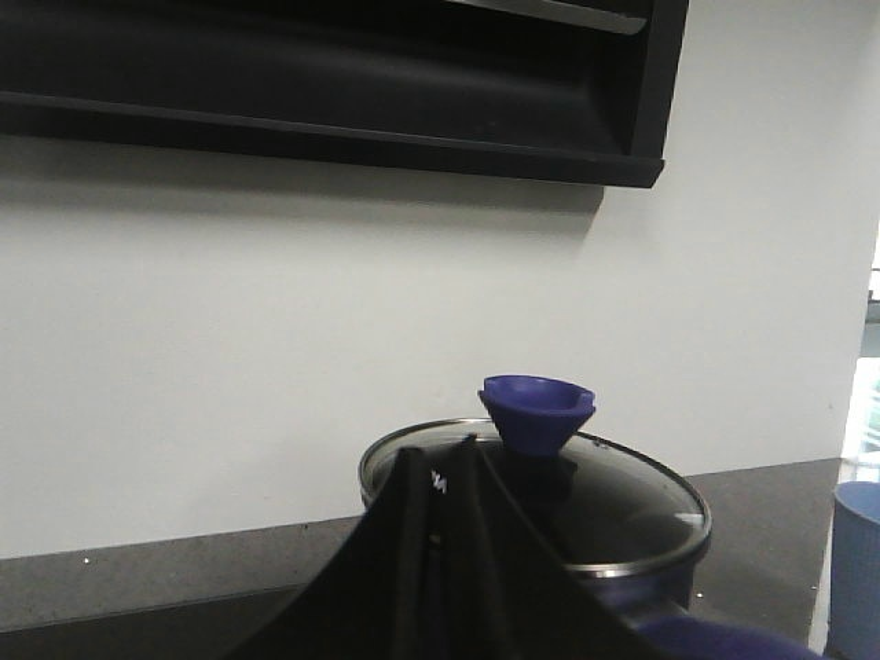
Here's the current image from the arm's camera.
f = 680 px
Along the image's vertical axis, the black range hood is displaced from the light blue ribbed cup in this direction: up.
Since the light blue ribbed cup won't move, the rounded violet-blue plastic knob must go to the right in the image to meet it.
In the image, the light blue ribbed cup is, relative to the black range hood, on the right.
The light blue ribbed cup is the target; the vertical direction the rounded violet-blue plastic knob needs to travel in the image is down.
toward the rounded violet-blue plastic knob, the camera-relative depth direction for the black range hood: closer
